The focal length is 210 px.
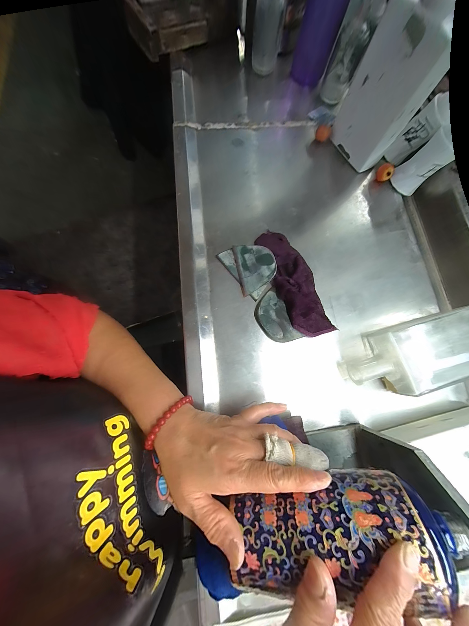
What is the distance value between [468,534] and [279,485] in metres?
0.152

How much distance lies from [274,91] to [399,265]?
49.3 centimetres

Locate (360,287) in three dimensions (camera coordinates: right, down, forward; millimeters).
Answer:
(215, -43, 352)

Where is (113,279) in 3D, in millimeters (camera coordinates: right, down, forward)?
(-575, -159, 981)

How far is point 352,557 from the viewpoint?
14.9 cm

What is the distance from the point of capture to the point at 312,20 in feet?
1.235

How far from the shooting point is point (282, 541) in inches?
6.36

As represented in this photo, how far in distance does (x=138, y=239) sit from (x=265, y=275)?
2.863 ft

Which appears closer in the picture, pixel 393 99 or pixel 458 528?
pixel 458 528

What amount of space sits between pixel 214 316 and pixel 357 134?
41.9 cm

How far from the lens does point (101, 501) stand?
17.1 cm

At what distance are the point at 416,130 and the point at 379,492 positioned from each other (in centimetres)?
54.9

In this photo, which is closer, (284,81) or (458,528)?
(458,528)

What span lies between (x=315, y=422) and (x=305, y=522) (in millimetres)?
140

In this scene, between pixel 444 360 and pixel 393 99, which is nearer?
pixel 444 360

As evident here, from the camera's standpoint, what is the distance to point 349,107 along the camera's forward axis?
0.364 metres

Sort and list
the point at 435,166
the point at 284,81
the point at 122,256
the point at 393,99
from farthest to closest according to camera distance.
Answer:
the point at 122,256 → the point at 284,81 → the point at 435,166 → the point at 393,99

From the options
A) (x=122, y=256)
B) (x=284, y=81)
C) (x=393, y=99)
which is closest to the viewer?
(x=393, y=99)

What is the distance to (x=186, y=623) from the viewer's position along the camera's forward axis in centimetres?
60.7

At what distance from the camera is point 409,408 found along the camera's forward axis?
0.308 meters

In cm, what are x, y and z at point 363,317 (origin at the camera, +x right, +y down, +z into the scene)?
(21.0, 0.7, 33.4)

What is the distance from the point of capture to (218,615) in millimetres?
240

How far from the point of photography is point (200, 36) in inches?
19.94
